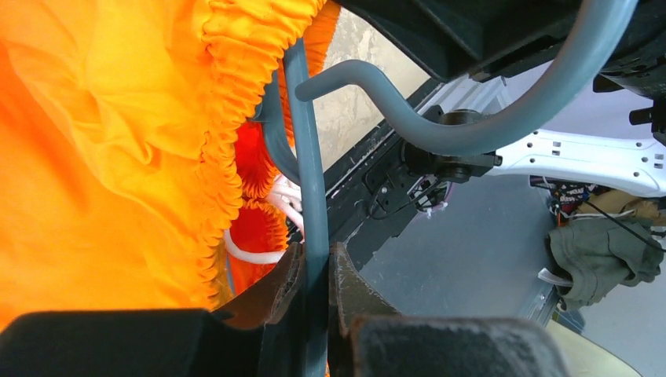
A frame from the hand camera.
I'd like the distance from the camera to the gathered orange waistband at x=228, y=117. 115 mm.
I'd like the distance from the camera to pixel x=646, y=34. 138 mm.
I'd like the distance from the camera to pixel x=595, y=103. 582 mm.
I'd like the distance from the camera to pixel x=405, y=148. 513 mm.
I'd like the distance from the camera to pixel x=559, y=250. 717 mm.
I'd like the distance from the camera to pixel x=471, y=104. 620 mm.
